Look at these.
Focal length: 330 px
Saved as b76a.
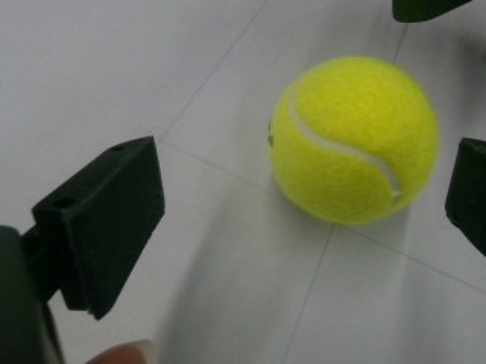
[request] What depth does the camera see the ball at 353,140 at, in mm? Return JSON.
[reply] {"result_mm": 107}
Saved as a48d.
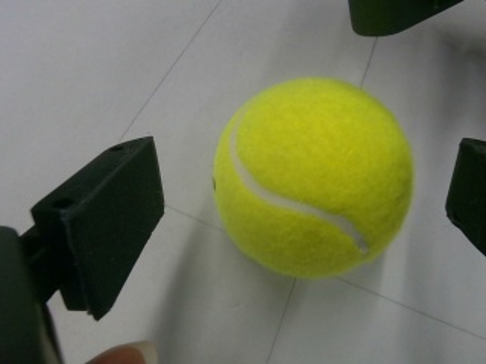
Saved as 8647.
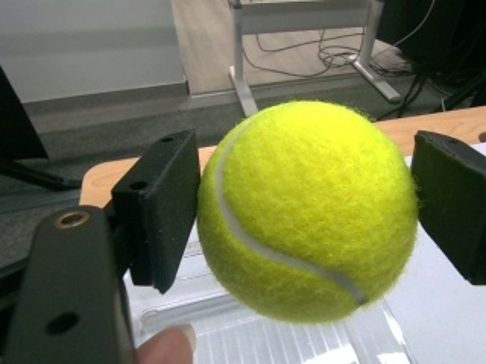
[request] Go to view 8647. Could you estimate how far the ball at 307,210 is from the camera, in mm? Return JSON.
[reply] {"result_mm": 67}
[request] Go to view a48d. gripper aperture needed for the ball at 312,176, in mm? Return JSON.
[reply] {"result_mm": 59}
